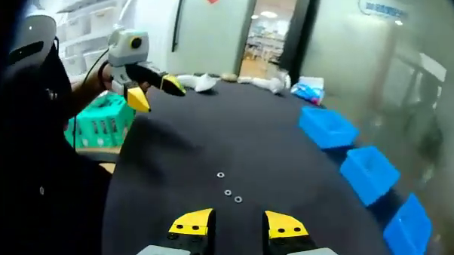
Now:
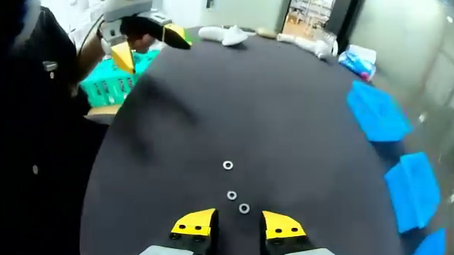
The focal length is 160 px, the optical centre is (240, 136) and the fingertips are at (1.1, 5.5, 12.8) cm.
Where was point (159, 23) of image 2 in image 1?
[157, 74]
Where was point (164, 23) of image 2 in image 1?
[162, 74]
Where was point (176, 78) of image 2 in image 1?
[168, 119]
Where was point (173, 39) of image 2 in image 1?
[170, 88]
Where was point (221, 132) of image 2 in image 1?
[210, 156]
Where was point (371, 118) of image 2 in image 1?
[320, 132]
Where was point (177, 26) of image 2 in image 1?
[173, 78]
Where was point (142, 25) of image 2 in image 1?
[142, 73]
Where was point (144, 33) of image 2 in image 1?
[144, 80]
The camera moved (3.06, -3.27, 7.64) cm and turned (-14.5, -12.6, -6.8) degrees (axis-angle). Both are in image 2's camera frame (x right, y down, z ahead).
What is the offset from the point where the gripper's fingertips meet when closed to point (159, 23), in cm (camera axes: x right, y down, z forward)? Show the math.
In image 1: (157, 74)
Lens distortion: too large to triangulate
Depth by eye ≈ 15.6 cm
Right of the camera ≈ -10.9 cm
Down from the camera ≈ -15.2 cm
Offset = (right, down, depth) − fingertips = (-10.9, -15.2, 15.6) − (1.1, 5.5, 12.8) = (-12.0, -20.7, 2.8) cm
Between the fingers? no
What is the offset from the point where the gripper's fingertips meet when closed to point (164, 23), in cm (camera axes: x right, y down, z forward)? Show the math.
In image 1: (162, 74)
Lens distortion: too large to triangulate
Depth by eye ≈ 16.1 cm
Right of the camera ≈ -10.4 cm
Down from the camera ≈ -15.6 cm
Offset = (right, down, depth) − fingertips = (-10.4, -15.6, 16.1) − (1.1, 5.5, 12.8) = (-11.5, -21.1, 3.3) cm
Between the fingers? no
